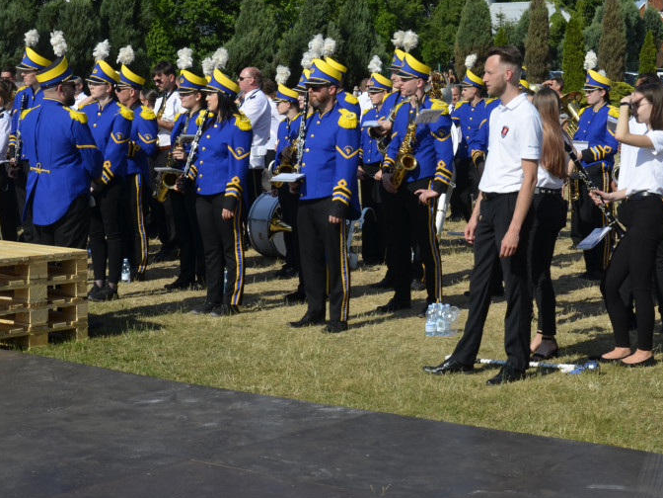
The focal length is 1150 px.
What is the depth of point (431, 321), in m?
9.258
